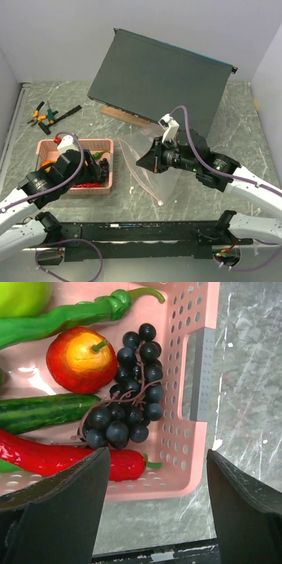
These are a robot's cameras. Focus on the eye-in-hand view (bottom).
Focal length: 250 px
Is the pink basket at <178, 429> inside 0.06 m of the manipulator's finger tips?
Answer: No
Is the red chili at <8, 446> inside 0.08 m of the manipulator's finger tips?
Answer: No
